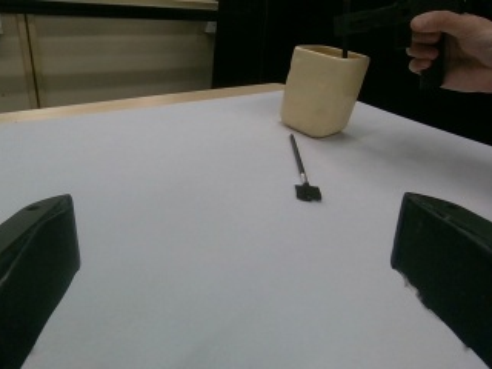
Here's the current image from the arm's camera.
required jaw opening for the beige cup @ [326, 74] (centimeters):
9.9
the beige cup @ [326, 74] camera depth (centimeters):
42.3
